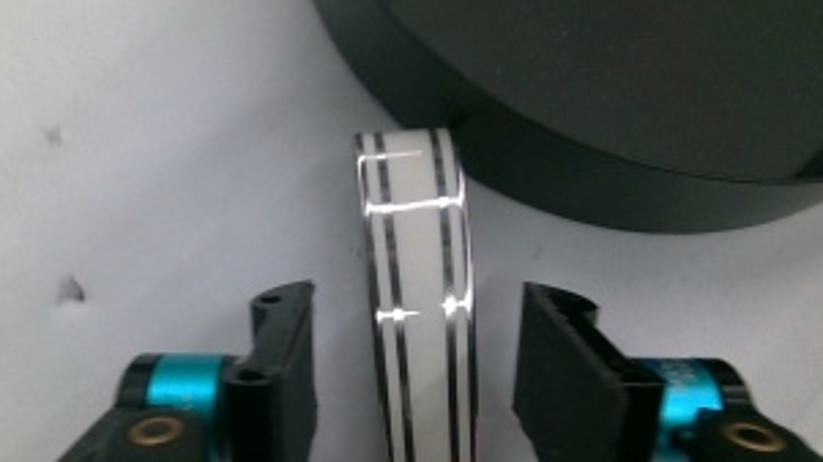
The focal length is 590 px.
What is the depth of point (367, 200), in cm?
9.7
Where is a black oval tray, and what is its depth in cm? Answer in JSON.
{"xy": [657, 99], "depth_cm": 12.0}
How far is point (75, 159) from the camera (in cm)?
11.7
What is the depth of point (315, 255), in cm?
11.5
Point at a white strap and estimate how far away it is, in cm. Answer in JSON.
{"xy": [416, 250], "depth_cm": 9.6}
